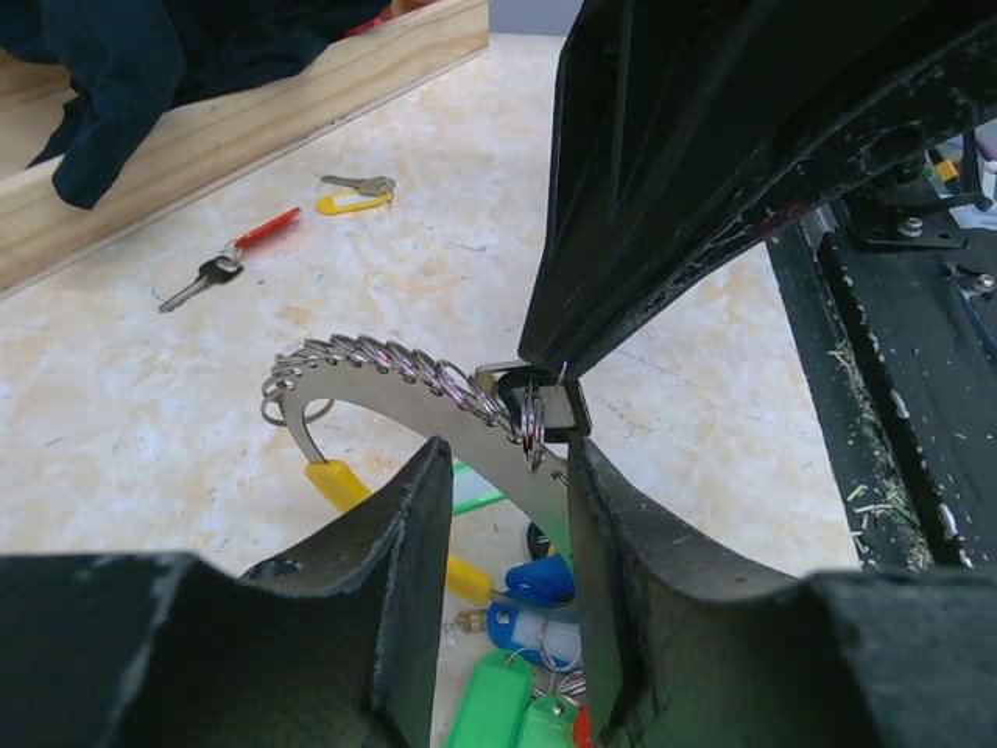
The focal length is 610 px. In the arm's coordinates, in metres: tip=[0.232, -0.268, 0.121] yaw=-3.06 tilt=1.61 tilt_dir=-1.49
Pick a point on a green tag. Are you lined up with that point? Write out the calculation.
Green tag: pixel (496, 697)
Where the gripper would land, going straight down: (514, 490)
Gap right in the picture ≈ -0.010 m
Gap up in the picture ≈ -0.028 m
Picture right, in the arm's axes = (cos(yaw), sin(yaw)) = (cos(-3.06), sin(-3.06)) = (-0.997, -0.082)
Picture up, in the arm's axes = (-sin(yaw), cos(yaw)) = (0.082, -0.997)
Move = gap right × picture right + gap up × picture up = -0.010 × (-0.997, -0.082) + (-0.028) × (0.082, -0.997) = (0.008, 0.029) m
Target = tip + move = (0.232, -0.268) + (0.008, 0.029) = (0.240, -0.239) m
Distance to move = √(0.008² + 0.029²) = 0.030 m
Lined up (within 0.02 m)? 0.030 ≥ 0.02, so no
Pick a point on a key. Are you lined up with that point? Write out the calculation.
Key: pixel (220, 268)
Where the gripper would land, going straight down: (514, 490)
Gap right in the picture ≈ -0.180 m
Gap up in the picture ≈ 0.200 m
Picture right, in the arm's axes = (cos(yaw), sin(yaw)) = (cos(-3.06), sin(-3.06)) = (-0.997, -0.082)
Picture up, in the arm's axes = (-sin(yaw), cos(yaw)) = (0.082, -0.997)
Move = gap right × picture right + gap up × picture up = -0.180 × (-0.997, -0.082) + 0.200 × (0.082, -0.997) = (0.196, -0.185) m
Target = tip + move = (0.232, -0.268) + (0.196, -0.185) = (0.428, -0.453) m
Distance to move = √(0.196² + (-0.185)²) = 0.270 m
Lined up (within 0.02 m)? 0.270 ≥ 0.02, so no
